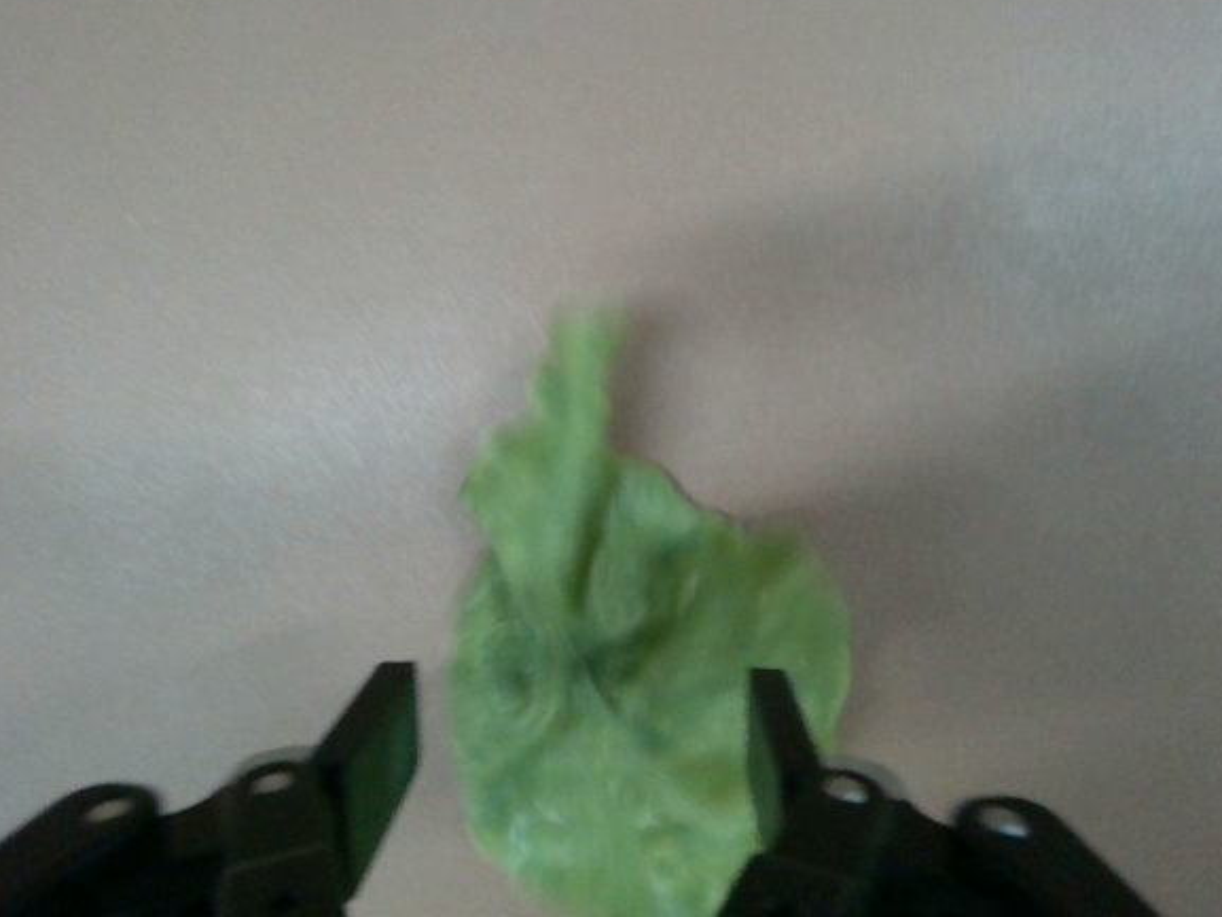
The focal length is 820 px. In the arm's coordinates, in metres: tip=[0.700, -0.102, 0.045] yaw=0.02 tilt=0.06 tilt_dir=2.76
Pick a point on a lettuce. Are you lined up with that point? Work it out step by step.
Lettuce: pixel (619, 608)
Where the gripper would land: (600, 660)
Error right in the image ≈ 0.005 m
Error up in the image ≈ 0.013 m
Image right, in the arm's axes = (cos(yaw), sin(yaw)) = (cos(0.02), sin(0.02)) = (1.000, 0.020)
Image up, in the arm's axes = (-sin(yaw), cos(yaw)) = (-0.020, 1.000)
Move = error right · image right + error up · image up = 0.005 · (1.000, 0.020) + 0.013 · (-0.020, 1.000) = (0.005, 0.013) m
New position = tip + move = (0.700, -0.102) + (0.005, 0.013) = (0.705, -0.089) m
Length of the move = √(0.005² + 0.013²) = 0.014 m
Lined up (within 0.02 m)? 0.014 < 0.02, so yes
